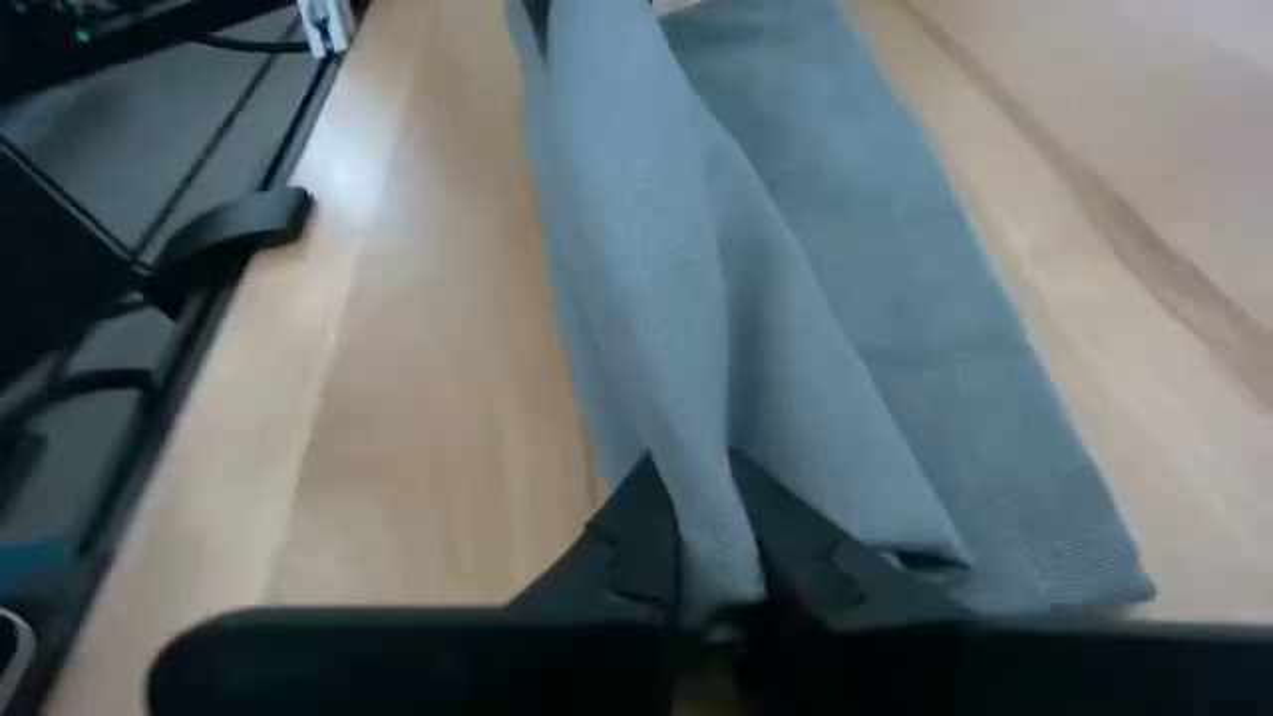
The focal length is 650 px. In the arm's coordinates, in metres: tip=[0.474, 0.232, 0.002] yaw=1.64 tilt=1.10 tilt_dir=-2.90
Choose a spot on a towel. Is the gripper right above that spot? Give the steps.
Towel: at (697, 339)
Going straight down, the gripper lands at: (700, 471)
Error right in the image ≈ 0.005 m
Error up in the image ≈ 0.014 m
Image right, in the arm's axes = (cos(yaw), sin(yaw)) = (cos(1.64), sin(1.64)) = (-0.069, 0.998)
Image up, in the arm's axes = (-sin(yaw), cos(yaw)) = (-0.998, -0.069)
Move = error right × image right + error up × image up = 0.005 × (-0.069, 0.998) + 0.014 × (-0.998, -0.069) = (-0.014, 0.004) m
New position = tip + move = (0.474, 0.232) + (-0.014, 0.004) = (0.460, 0.236) m
Distance to move = √((-0.014)² + 0.004²) = 0.015 m
Lined up (within 0.02 m)? 0.015 < 0.02, so yes
